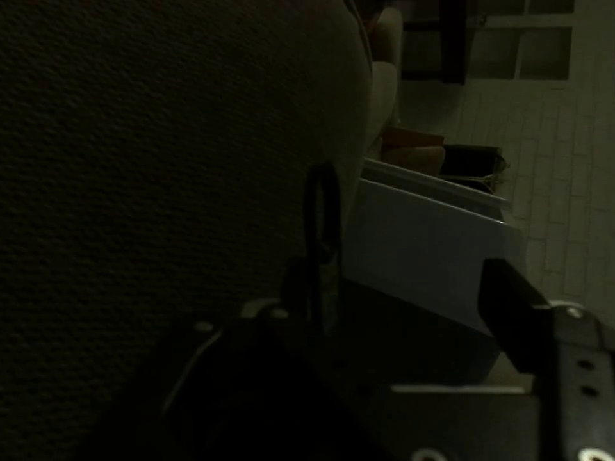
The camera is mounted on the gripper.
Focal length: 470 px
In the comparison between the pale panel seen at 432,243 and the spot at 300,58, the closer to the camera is the spot at 300,58.
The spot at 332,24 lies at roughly 26.5 centimetres from the camera.
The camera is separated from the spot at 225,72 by 20.1 centimetres.
